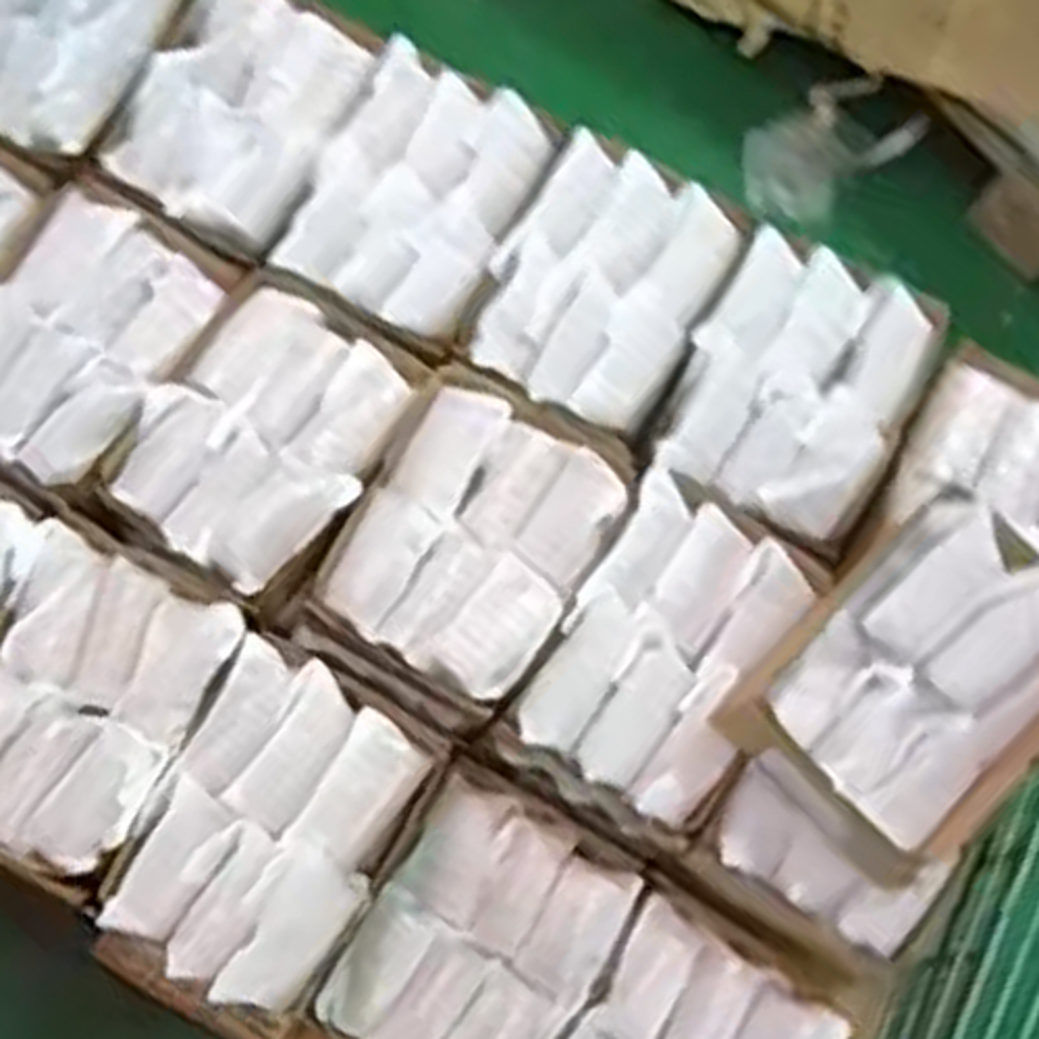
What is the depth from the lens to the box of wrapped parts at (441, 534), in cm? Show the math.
Edge pixels: (542, 410), (369, 685)
Real size parallel to the image plane ≈ 22.6 cm
Apparent size = √((542 - 369)² + (685 - 410)²) = 325 px
Focal length ≈ 1550 px
Distance = focal length × real size / apparent size = 1550 × 22.6 / 325 = 107.8 cm
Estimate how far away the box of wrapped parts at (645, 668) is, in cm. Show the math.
Edge pixels: (737, 524), (591, 782)
Real size parallel to the image plane ≈ 20.2 cm
Apparent size = √((737 - 591)² + (782 - 524)²) = 296 px
Distance = focal length × real size / apparent size = 1550 × 20.2 / 296 = 105.8 cm
